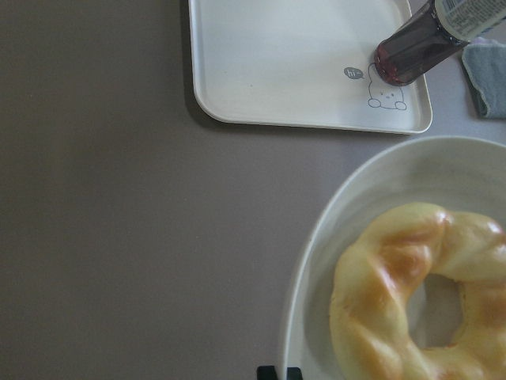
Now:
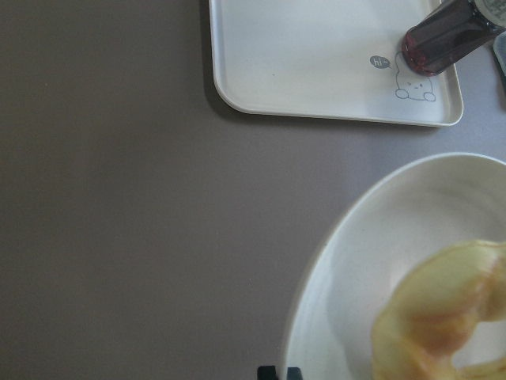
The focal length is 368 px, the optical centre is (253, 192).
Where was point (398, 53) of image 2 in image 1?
[371, 64]
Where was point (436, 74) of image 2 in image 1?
[407, 84]
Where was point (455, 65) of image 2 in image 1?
[424, 75]
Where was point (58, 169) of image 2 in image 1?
[43, 177]
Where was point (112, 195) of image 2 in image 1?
[95, 202]
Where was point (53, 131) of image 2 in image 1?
[38, 141]
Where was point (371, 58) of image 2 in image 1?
[345, 69]
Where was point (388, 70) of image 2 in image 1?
[361, 81]
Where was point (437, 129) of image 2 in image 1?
[408, 136]
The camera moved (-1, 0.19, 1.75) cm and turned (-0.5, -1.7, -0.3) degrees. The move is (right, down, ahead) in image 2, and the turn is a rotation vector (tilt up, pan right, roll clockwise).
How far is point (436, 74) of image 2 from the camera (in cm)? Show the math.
Same point in image 1: (407, 84)
Lens distortion: small
Corrected for the turn = (407, 84) rotated by (0.5, 1.7, 0.3) degrees = (421, 80)
Shift in x = 421 - 436 = -15 px
Pixels from centre = 421 - 253 = 168 px
Depth = (focal length * move right - pixels from centre * move ahead) / shift = (368 * (-1) - 168 * 1.75) / (-15) = (-368 - 294) / (-15) = -662 / (-15) = 44.1 cm
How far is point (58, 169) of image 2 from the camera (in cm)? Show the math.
Same point in image 1: (43, 177)
Lens distortion: small
Corrected for the turn = (43, 177) rotated by (0.5, 1.7, 0.3) degrees = (57, 173)
Shift in y = 173 - 169 = 4 px, too small to triangulate
Estimated depth ≈ 28.9 cm
